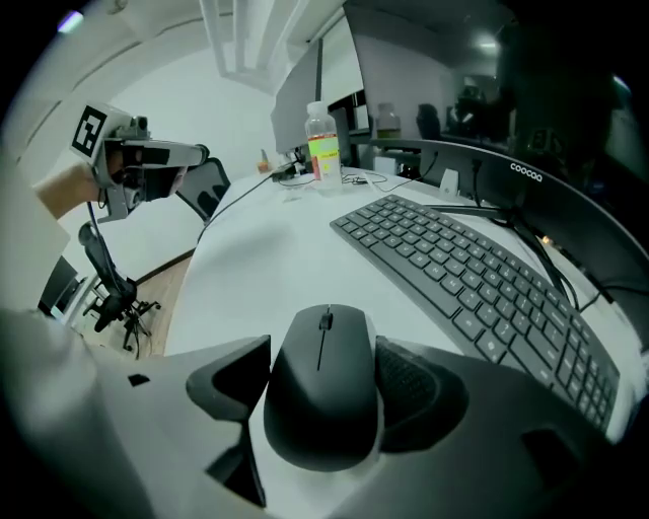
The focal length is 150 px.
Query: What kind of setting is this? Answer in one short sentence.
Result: It is an indoor office-like workspace with a white desk and black chairs.
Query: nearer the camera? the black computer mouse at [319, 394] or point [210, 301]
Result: the black computer mouse at [319, 394]
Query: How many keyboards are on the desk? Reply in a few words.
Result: One keyboard
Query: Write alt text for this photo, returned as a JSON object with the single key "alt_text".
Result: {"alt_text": "Fisheye view from a gripper holding its jaws around a dark computer mouse on a white desk, with a keyboard, a bottle and monitors nearby."}
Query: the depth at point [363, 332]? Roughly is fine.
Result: 4 inches
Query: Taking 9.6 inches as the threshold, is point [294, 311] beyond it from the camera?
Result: no
